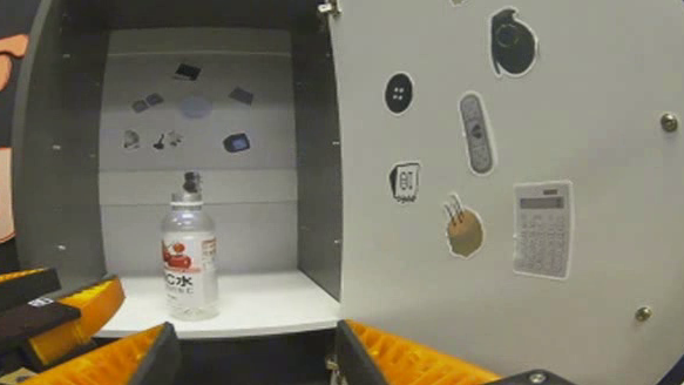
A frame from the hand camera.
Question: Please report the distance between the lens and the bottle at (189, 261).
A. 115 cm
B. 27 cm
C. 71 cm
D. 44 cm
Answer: D.

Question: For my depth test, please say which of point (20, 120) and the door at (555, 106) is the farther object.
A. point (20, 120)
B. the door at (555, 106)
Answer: A.

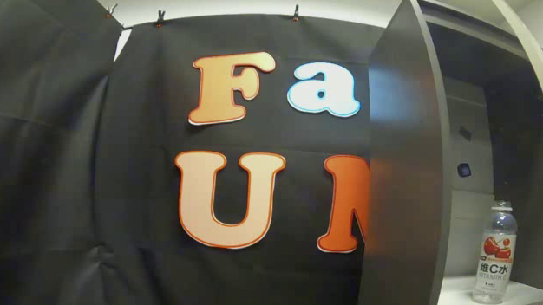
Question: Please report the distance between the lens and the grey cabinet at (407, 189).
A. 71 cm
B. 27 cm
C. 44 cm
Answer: C.

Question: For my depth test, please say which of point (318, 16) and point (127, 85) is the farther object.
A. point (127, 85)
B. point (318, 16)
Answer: B.

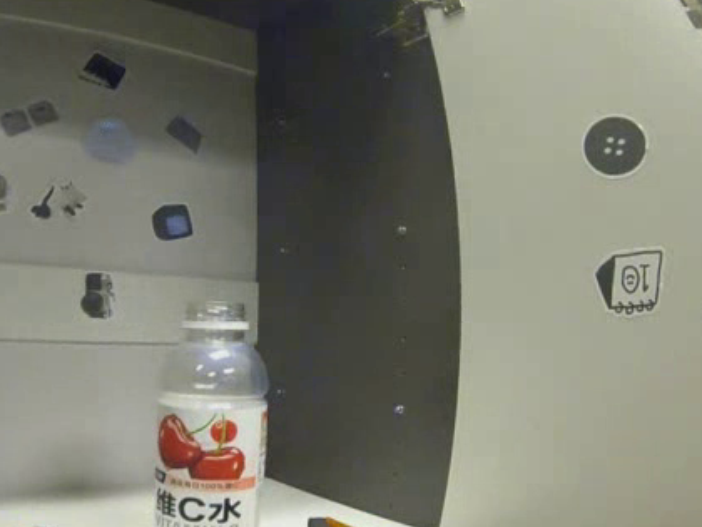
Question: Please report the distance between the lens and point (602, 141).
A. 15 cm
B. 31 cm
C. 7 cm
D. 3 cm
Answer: B.

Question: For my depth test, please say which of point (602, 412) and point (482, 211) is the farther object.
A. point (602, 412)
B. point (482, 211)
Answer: B.

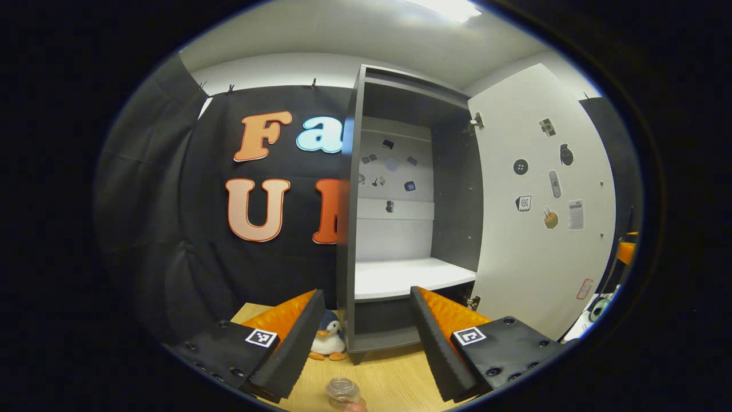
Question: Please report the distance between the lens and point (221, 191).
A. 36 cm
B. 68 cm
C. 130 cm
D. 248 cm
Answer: B.

